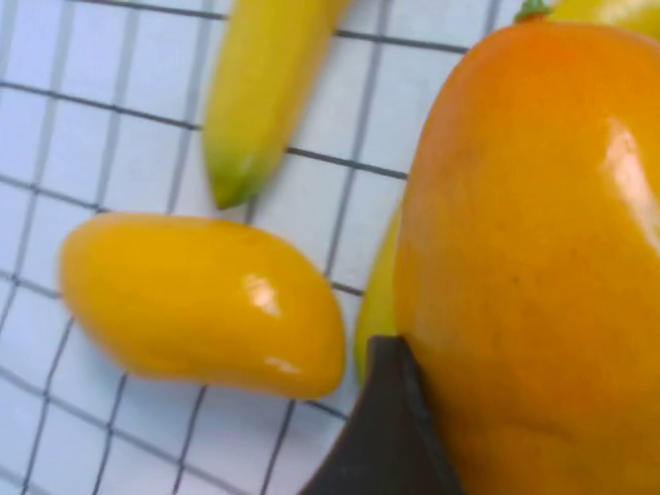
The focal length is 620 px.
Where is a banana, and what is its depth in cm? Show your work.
Position in the image: (273, 51)
Edge pixels: (216, 74), (301, 110)
Apparent size = sqrt((301 - 216)^2 + (110 - 74)^2) = 92 px
Physical size: about 3.2 cm
Depth = focal length * physical size / apparent size = 620 * 3.2 / 92 = 21.6 cm
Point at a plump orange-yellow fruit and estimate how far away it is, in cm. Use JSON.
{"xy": [191, 299], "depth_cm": 20.1}
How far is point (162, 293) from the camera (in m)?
0.205
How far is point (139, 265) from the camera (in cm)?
21.0
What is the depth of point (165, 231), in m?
0.216
